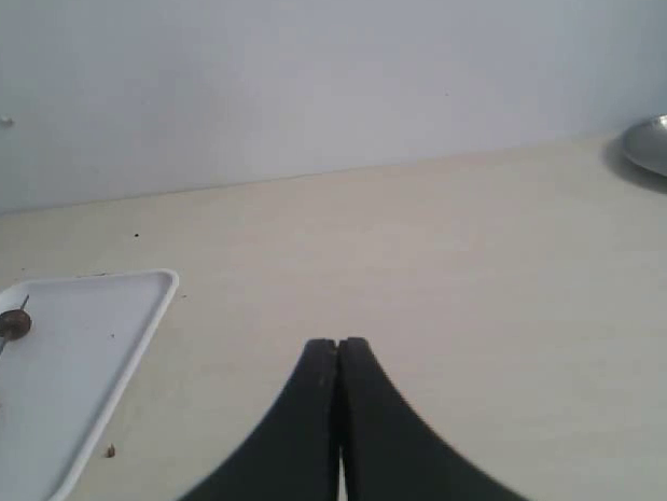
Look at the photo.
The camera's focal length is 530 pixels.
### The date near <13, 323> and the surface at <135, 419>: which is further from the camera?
date near <13, 323>

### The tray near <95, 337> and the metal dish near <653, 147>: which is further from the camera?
metal dish

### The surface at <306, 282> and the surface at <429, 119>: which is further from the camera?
surface at <429, 119>

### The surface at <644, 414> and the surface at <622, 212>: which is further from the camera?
surface at <622, 212>

